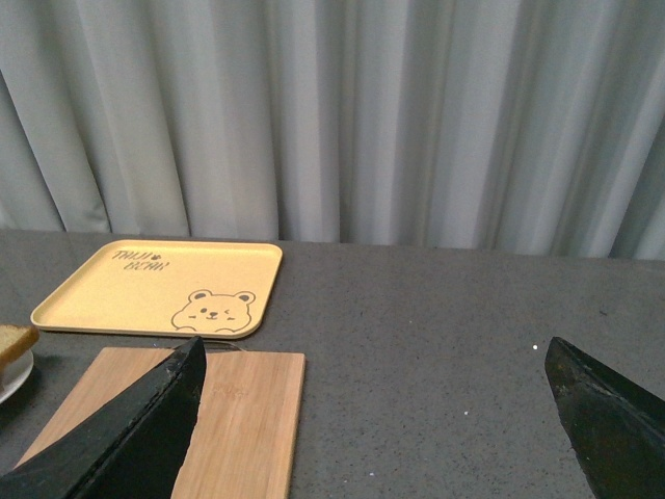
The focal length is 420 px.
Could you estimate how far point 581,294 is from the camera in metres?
0.60

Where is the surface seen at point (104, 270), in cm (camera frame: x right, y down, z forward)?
(-36.2, 2.6, 65.2)

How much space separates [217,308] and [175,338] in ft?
0.23

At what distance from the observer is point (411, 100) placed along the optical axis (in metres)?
0.62

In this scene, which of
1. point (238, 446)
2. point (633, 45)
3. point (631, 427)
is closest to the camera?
point (631, 427)

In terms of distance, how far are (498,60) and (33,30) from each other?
65.6 centimetres

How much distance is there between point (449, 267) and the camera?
67.0cm

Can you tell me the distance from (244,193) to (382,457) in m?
0.46

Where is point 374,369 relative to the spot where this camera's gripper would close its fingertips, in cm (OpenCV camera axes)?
(3.9, 10.8, 37.0)

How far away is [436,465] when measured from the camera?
1.216 feet

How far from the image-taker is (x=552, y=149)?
632 millimetres

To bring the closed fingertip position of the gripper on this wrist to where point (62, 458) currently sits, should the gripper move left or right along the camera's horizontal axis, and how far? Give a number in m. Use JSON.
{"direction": "left", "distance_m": 0.049}

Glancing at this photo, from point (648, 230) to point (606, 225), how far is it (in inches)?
2.99

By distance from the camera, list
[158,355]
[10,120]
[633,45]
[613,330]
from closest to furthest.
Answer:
[158,355], [613,330], [633,45], [10,120]

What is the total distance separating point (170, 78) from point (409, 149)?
0.38m

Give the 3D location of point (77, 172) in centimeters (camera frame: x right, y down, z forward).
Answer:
(-43.1, -13.9, 69.1)

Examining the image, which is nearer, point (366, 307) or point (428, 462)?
point (428, 462)

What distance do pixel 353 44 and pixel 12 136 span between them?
1.855 ft

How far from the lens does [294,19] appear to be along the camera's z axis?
563 mm

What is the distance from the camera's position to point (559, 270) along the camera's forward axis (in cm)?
65.9

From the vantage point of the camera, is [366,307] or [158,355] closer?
[158,355]

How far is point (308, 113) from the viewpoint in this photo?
2.051ft

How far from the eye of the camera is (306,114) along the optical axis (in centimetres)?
62.7

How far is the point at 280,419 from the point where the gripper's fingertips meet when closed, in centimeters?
32.1

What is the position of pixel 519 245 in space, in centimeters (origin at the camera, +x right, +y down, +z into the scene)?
(32.6, -1.5, 72.4)

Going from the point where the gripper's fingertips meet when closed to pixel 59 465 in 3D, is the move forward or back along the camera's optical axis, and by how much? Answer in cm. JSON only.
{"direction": "back", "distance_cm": 3.9}

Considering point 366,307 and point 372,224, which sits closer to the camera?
point 366,307
